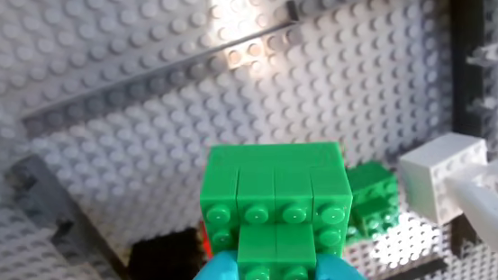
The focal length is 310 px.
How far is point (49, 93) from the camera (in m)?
0.11
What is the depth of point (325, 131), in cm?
14.2
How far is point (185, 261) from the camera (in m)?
0.14
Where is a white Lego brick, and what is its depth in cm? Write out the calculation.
Position in the image: (426, 167)
Edges: (417, 211), (457, 134)
Apparent size = √((457 - 417)² + (211 - 134)²) = 87 px
True size ≈ 4.2 cm
Distance from the camera = focal length × true size / apparent size = 310 × 4.2 / 87 = 15.0 cm
